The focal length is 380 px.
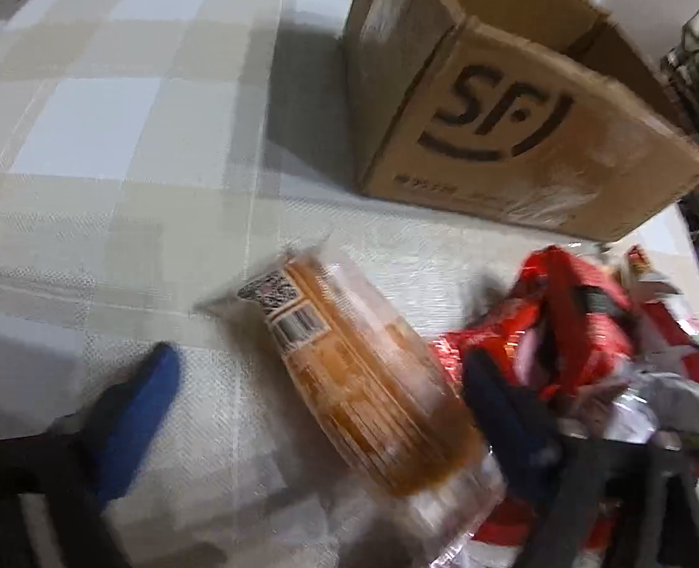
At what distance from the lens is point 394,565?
126 millimetres

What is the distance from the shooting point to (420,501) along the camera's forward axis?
0.110m

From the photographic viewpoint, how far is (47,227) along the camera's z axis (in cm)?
13.4

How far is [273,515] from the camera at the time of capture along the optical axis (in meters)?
0.123

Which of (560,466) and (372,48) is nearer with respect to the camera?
(560,466)

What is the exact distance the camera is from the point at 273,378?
0.144m

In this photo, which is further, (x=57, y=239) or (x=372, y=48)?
(x=372, y=48)

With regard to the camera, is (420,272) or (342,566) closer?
(342,566)

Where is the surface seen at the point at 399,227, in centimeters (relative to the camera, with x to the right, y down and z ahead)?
(2.5, -2.8, 18.6)

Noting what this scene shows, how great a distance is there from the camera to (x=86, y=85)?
0.166 metres

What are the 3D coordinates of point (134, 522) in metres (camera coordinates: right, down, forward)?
(-0.078, 0.095, 0.106)

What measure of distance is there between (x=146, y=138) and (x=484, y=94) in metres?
0.163

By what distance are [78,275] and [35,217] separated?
43 mm

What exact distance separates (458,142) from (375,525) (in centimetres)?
16.2

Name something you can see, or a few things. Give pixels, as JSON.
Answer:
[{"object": "clear-wrapped orange cracker pack", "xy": [361, 369]}]

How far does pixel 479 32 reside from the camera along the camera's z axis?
0.099 m

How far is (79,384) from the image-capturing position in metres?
0.119

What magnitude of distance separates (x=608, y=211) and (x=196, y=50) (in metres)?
0.286
